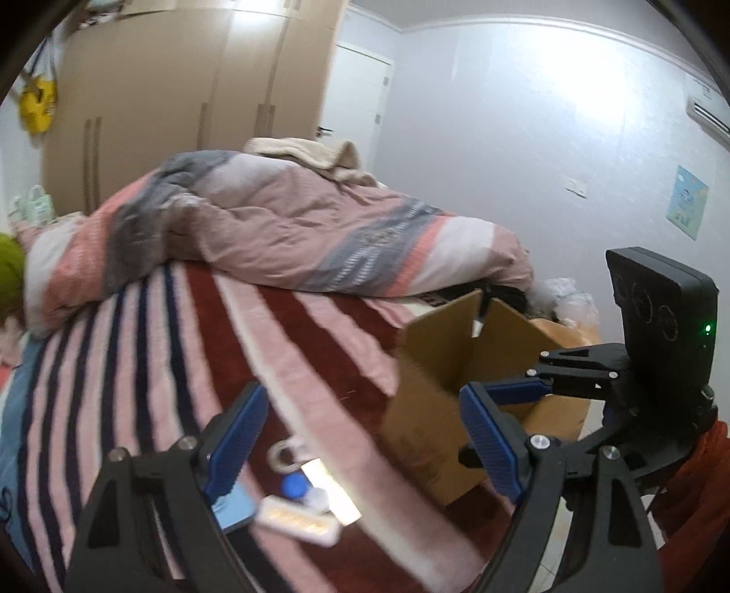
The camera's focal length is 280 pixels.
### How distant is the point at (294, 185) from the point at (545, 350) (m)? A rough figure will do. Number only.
0.73

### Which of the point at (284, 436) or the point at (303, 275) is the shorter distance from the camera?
point at (284, 436)

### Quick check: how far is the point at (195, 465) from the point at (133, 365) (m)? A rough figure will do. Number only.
0.44

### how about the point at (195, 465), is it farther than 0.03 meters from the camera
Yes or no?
Yes

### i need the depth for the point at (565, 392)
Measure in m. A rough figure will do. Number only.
0.16

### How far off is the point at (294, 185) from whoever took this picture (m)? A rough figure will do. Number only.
0.73

